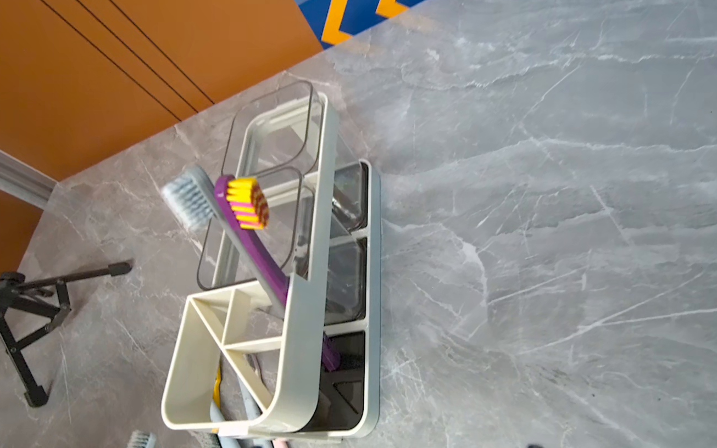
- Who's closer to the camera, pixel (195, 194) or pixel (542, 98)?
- pixel (195, 194)
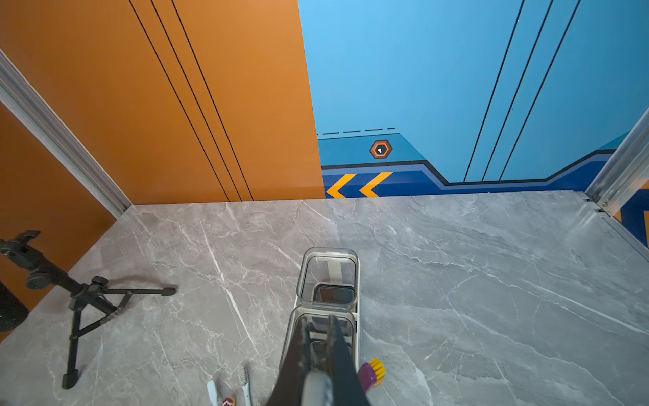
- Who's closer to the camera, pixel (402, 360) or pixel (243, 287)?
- pixel (402, 360)
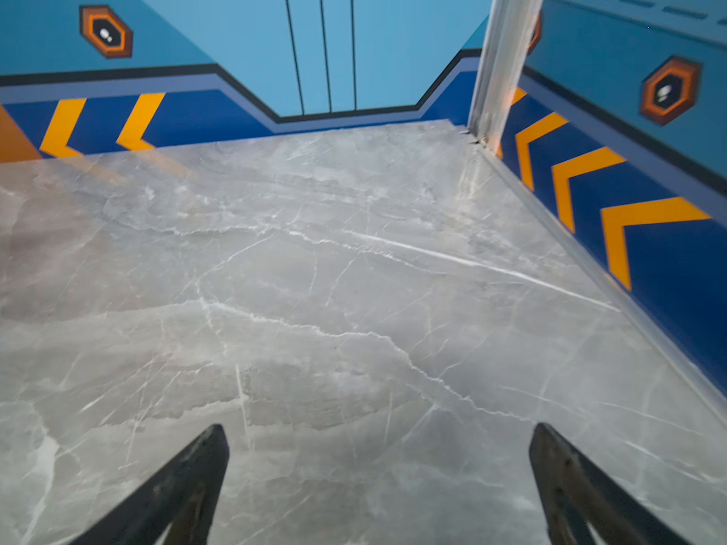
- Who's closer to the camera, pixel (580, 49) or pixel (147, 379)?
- pixel (147, 379)
